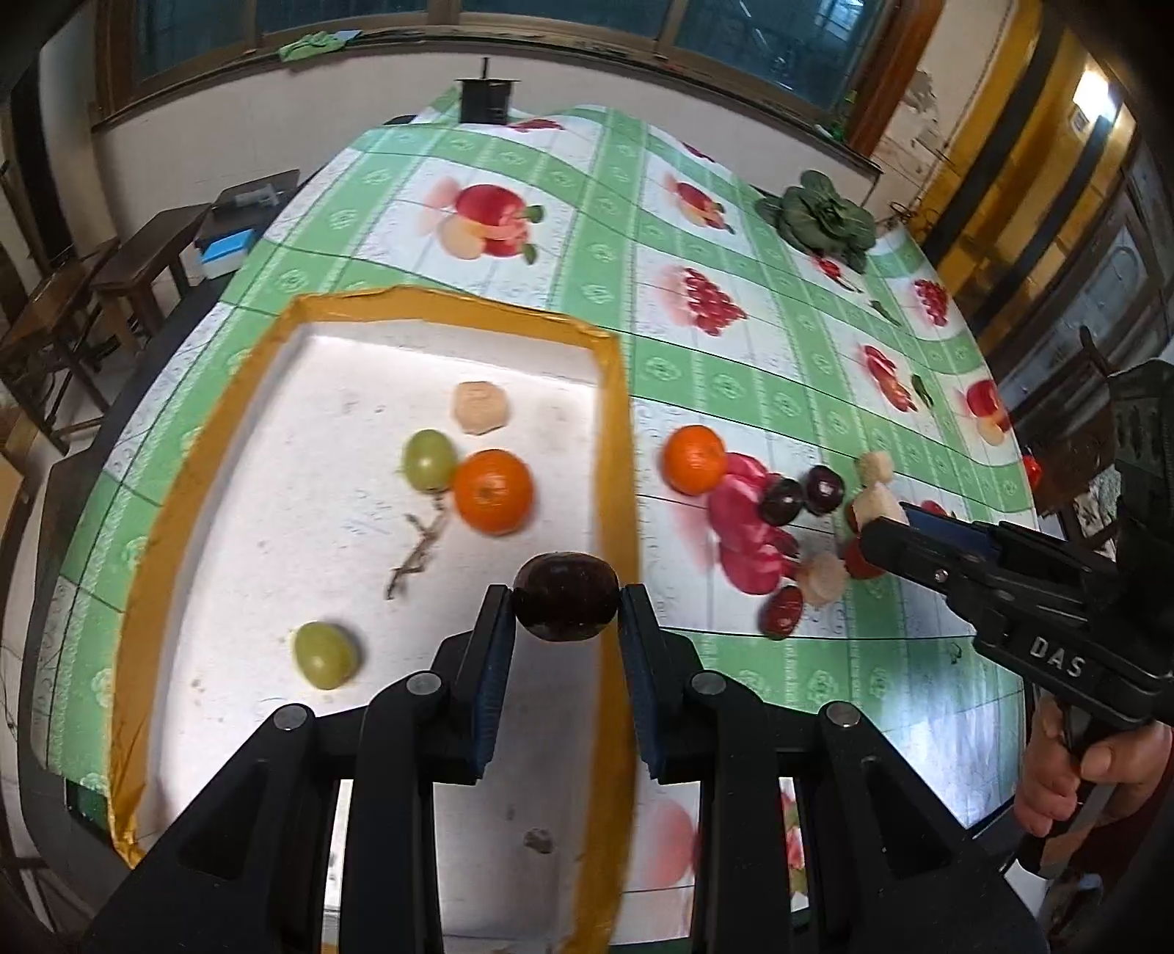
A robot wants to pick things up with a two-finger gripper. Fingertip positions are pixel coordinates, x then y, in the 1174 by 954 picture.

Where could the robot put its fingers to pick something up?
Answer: [[451, 389], [510, 436]]

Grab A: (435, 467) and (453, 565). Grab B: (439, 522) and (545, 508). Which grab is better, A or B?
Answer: B

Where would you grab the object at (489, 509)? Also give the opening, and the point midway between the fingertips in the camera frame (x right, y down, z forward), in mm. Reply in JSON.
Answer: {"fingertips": [[430, 495], [553, 514]], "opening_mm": 56, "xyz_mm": [-32, 11, 200]}

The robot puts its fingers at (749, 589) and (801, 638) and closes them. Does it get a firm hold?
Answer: Yes

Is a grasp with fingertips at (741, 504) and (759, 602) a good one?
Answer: No

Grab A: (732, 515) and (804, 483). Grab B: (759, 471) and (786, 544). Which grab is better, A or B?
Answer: B

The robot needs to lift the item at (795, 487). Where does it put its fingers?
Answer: [[752, 476], [799, 539]]

